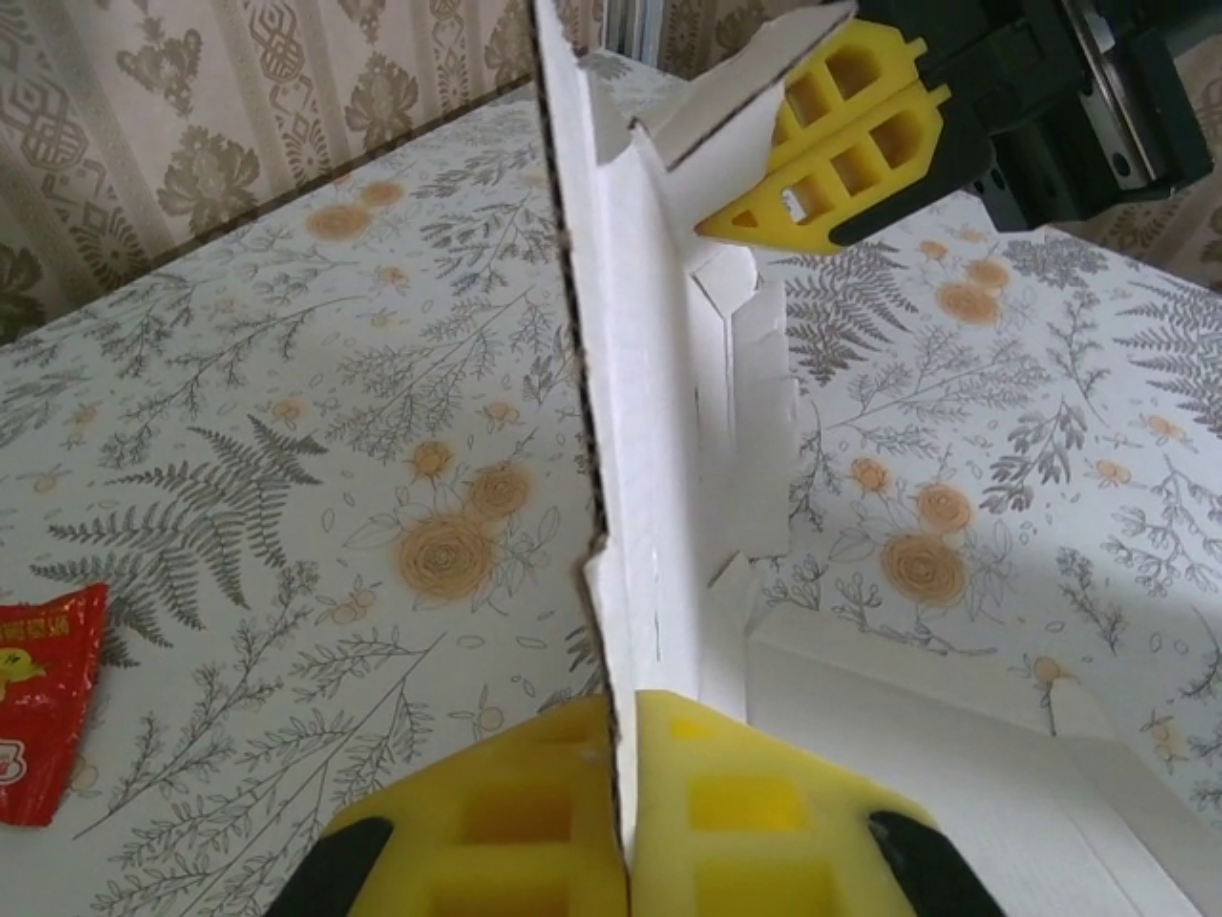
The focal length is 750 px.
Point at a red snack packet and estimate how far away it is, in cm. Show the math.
Pixel: (48, 640)
Edges: (53, 600), (53, 816)
Apparent size = 816 - 600 = 216 px
Real size ≈ 8.0 cm
Depth = focal length * real size / apparent size = 750 * 8.0 / 216 = 27.8 cm
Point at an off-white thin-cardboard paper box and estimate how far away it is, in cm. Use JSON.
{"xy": [1062, 820], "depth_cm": 27.5}
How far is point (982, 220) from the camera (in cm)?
54.4
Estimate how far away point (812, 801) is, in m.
0.065
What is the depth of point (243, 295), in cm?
43.0
